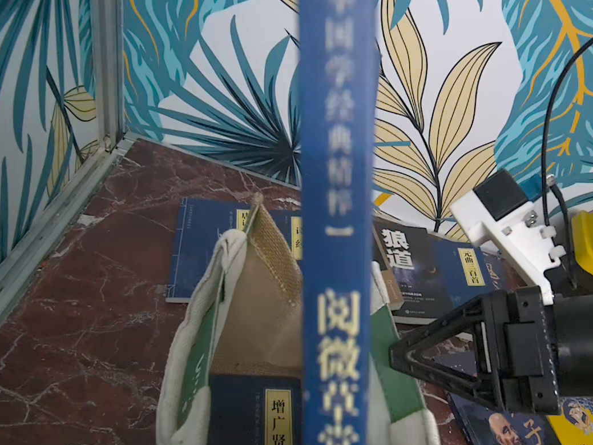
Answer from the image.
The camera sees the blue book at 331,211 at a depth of 5 centimeters.
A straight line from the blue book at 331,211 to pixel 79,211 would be 61 centimeters long.
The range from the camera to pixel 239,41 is 64 centimeters.
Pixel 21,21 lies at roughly 47 centimeters from the camera.
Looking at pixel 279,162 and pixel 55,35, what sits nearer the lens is pixel 55,35.
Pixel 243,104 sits 70 centimeters from the camera.
